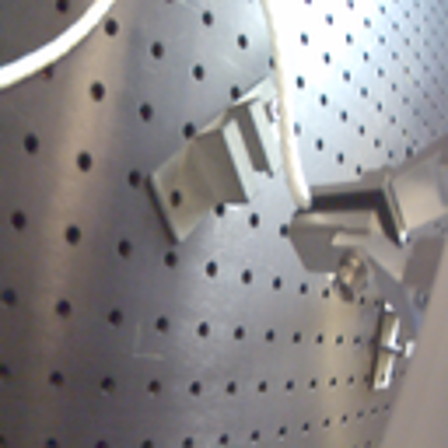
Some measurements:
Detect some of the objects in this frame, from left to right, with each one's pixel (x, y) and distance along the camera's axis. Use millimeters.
- gray metal bracket: [222, 162]; 170 mm
- gray metal bracket: [390, 348]; 288 mm

